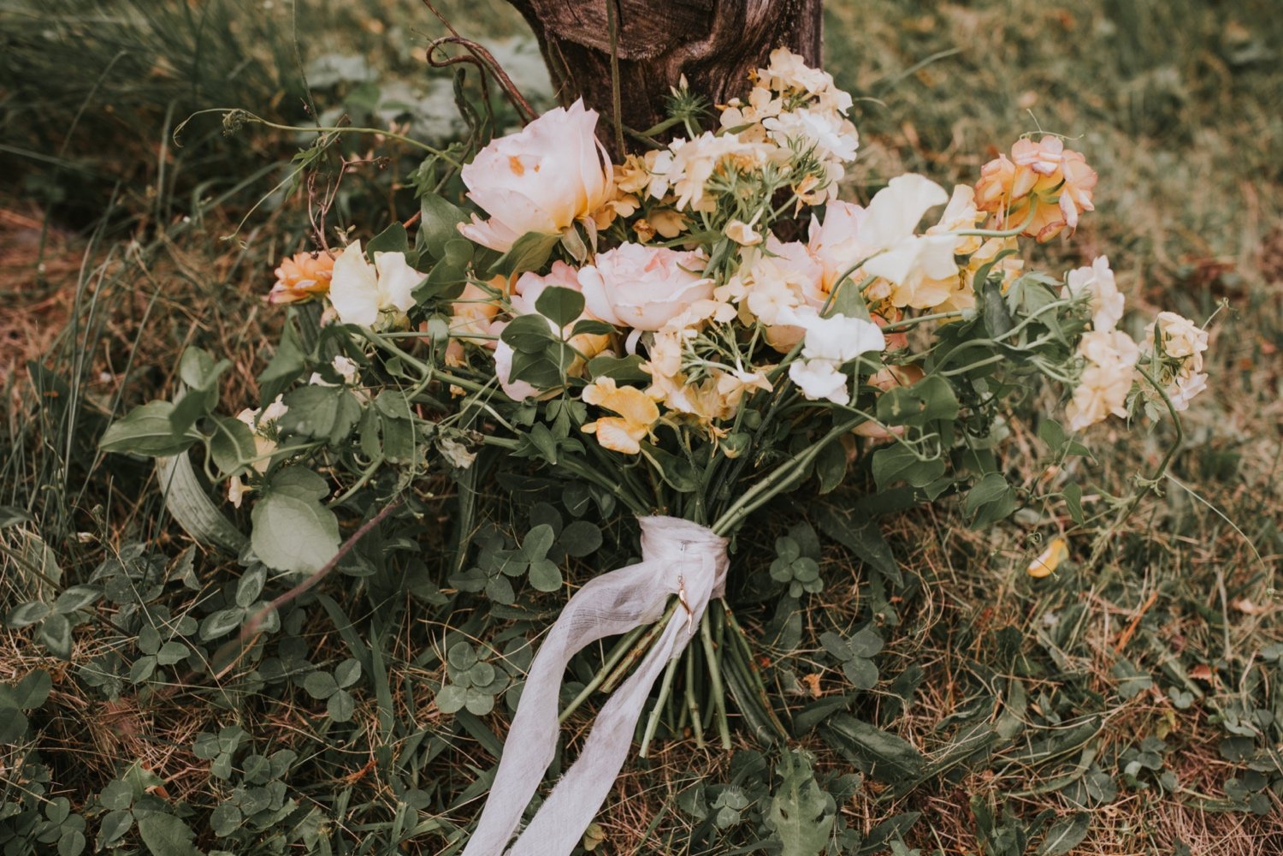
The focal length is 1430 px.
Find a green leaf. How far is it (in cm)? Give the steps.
Pixel: (874, 750)
Endpoints: (828, 725), (920, 773)
Span in the image = √((920 − 828)² + (773 − 725)²) = 104 px
True span ≈ 5.4 cm
Depth = focal length × true span / span in the image = 1430 × 5.4 / 104 = 74.3 cm
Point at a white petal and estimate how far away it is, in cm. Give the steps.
Pixel: (900, 210)
Endpoints: (861, 240), (933, 181)
Span in the image = √((933 − 861)² + (240 − 181)²) = 93 px
True span ≈ 4.1 cm
Depth = focal length × true span / span in the image = 1430 × 4.1 / 93 = 63.0 cm
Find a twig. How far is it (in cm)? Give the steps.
Pixel: (316, 576)
Endpoints: (240, 639), (400, 499)
Span in the image = √((400 − 240)² + (639 − 499)²) = 213 px
True span ≈ 9.1 cm
Depth = focal length × true span / span in the image = 1430 × 9.1 / 213 = 61.1 cm
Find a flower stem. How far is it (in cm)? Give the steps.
Pixel: (715, 681)
Endpoints: (705, 612), (728, 748)
Span in the image = √((728 − 705)² + (748 − 612)²) = 138 px
True span ≈ 7.1 cm
Depth = focal length × true span / span in the image = 1430 × 7.1 / 138 = 73.6 cm
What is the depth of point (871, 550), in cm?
78.4
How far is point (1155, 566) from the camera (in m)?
0.861
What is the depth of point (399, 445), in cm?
65.6
